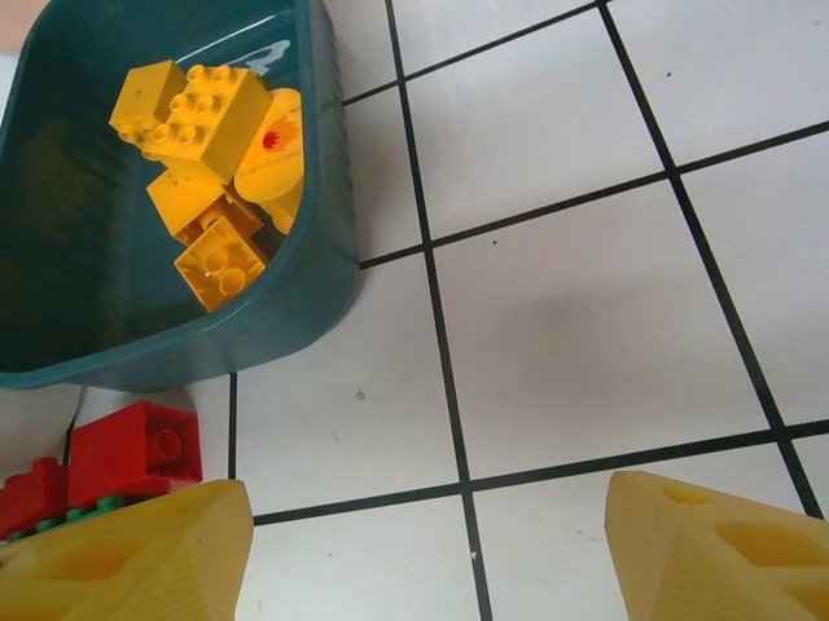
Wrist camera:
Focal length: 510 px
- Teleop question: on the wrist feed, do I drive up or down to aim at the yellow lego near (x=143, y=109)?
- Up
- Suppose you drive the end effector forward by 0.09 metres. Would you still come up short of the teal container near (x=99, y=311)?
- Yes
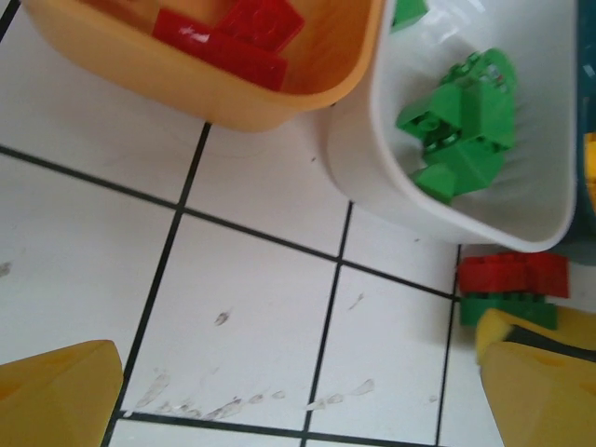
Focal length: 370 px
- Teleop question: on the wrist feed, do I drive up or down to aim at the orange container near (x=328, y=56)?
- Up
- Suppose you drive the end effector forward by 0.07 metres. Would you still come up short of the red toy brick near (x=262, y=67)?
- Yes
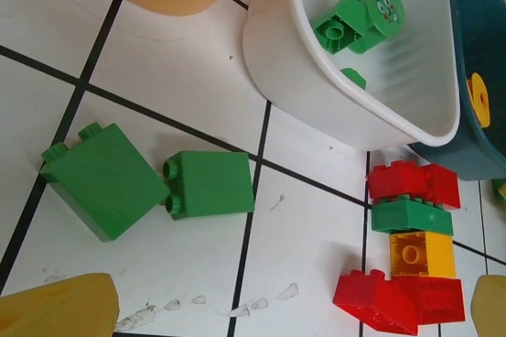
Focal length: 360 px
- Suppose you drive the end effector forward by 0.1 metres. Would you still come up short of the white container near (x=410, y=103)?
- Yes
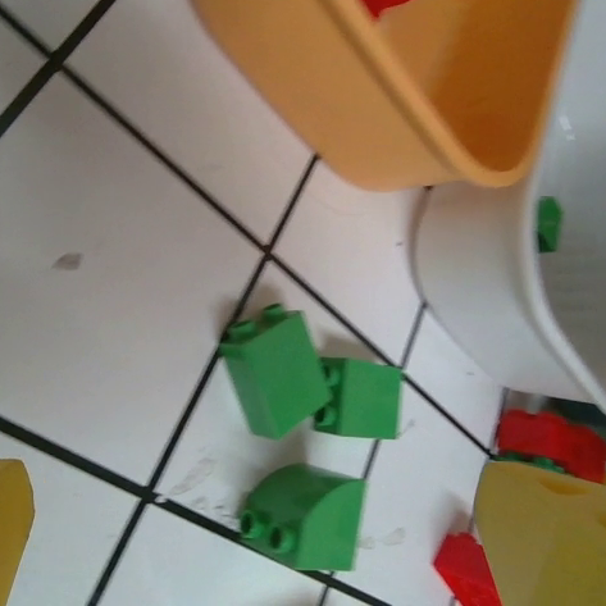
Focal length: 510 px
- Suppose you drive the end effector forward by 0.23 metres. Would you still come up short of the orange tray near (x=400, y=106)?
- No
